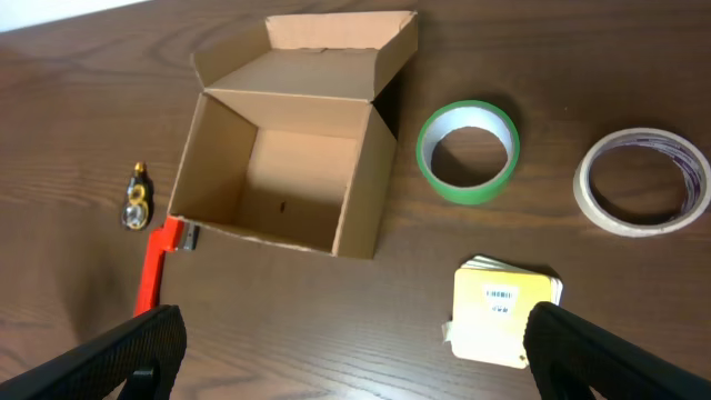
Of the two, the surface at <620, 285> and the surface at <570, 57>, which one is farther back?
That's the surface at <570, 57>.
is the surface at <207, 276> nearer to camera compared to the surface at <490, 283>
nope
Give the depth of the white tape roll at <643, 181> relative to the camera.
It's roughly 0.31m from the lens.
Estimate the distance from the camera to the surface at <364, 203>.
About 0.33m.
Any idea how far the surface at <620, 285> is from the white tape roll at <643, 181>?
0.09m
